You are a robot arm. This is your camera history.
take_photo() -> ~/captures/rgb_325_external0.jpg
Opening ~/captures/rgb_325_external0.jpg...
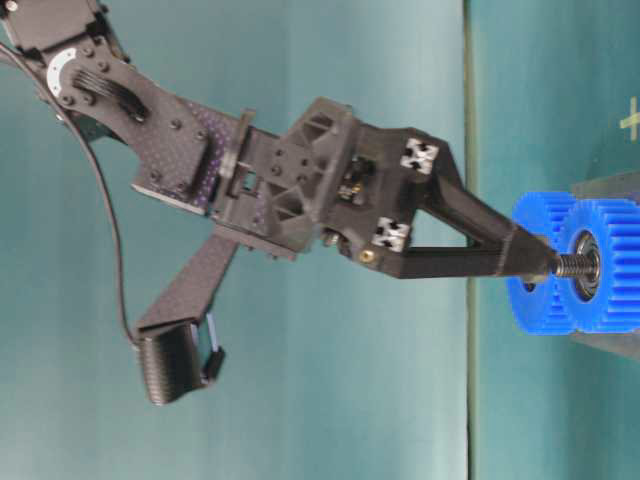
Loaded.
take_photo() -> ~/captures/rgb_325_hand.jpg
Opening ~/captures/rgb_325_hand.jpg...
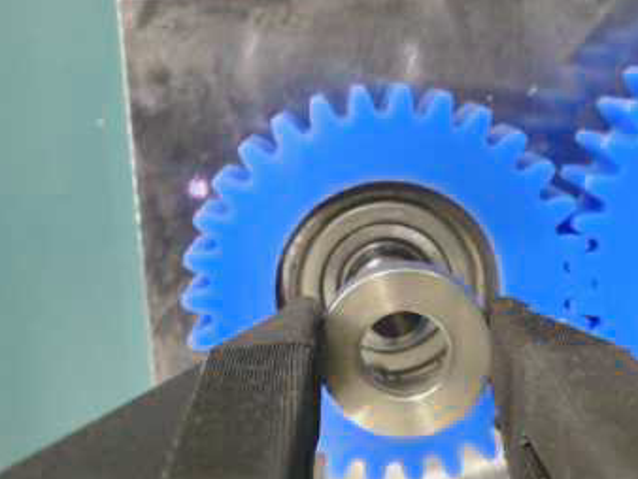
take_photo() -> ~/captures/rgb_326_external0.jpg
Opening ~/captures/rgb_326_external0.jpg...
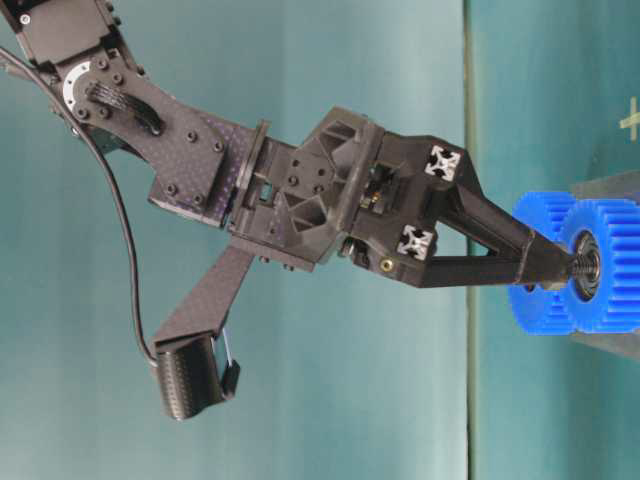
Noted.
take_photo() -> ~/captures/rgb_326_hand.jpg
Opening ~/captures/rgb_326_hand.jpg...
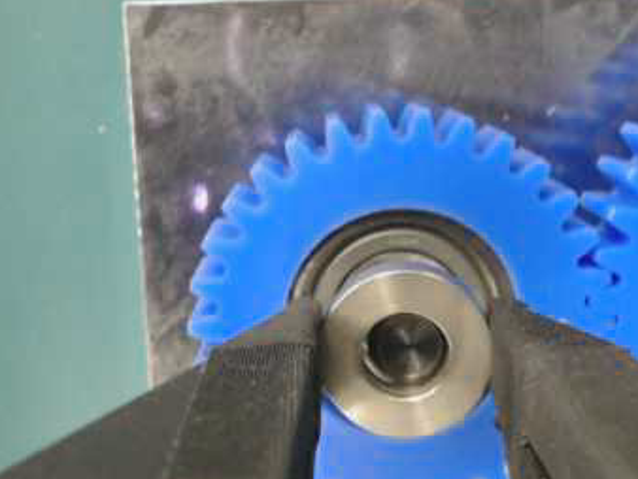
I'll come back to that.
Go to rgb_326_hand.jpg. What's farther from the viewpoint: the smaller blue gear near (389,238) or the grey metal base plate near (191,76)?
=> the grey metal base plate
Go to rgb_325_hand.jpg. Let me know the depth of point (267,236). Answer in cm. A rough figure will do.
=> around 19 cm
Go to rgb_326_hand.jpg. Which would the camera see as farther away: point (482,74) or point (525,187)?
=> point (482,74)
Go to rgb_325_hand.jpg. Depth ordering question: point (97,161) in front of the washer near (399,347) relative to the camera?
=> no
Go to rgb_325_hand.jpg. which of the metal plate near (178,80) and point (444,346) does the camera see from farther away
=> the metal plate near (178,80)
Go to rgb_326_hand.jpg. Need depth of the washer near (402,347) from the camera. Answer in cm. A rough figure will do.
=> around 16 cm
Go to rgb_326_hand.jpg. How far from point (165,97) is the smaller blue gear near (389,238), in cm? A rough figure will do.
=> around 6 cm
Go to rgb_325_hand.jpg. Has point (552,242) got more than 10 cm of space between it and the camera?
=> yes
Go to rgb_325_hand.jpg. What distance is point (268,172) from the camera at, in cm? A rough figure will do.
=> around 19 cm
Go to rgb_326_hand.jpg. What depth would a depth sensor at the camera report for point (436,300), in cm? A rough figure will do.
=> around 16 cm
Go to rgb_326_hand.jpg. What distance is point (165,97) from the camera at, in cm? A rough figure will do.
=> around 22 cm
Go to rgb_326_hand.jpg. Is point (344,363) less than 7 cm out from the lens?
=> no
